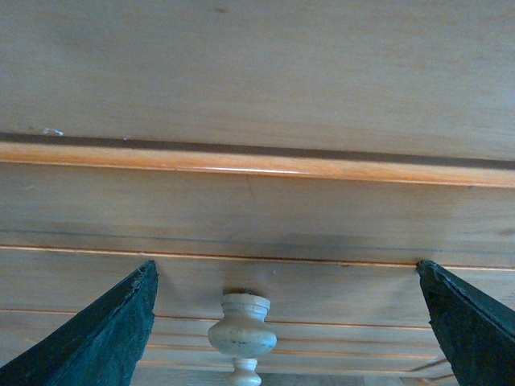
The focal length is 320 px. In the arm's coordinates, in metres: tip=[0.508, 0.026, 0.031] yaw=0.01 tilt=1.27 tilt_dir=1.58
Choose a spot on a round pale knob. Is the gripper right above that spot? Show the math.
Round pale knob: at (242, 328)
Going straight down, the gripper lands at: (283, 268)
Gap right in the image ≈ -0.013 m
Gap up in the image ≈ -0.011 m
Image right, in the arm's axes = (cos(yaw), sin(yaw)) = (cos(0.01), sin(0.01)) = (1.000, 0.010)
Image up, in the arm's axes = (-sin(yaw), cos(yaw)) = (-0.010, 1.000)
Move = gap right * image right + gap up * image up = -0.013 * (1.000, 0.010) + (-0.011) * (-0.010, 1.000) = (-0.013, -0.011) m
Goal = tip + move = (0.508, 0.026) + (-0.013, -0.011) = (0.495, 0.015) m
Length of the move = sqrt((-0.013)^2 + (-0.011)^2) = 0.017 m
Lined up (within 0.02 m)? 0.017 < 0.02, so yes
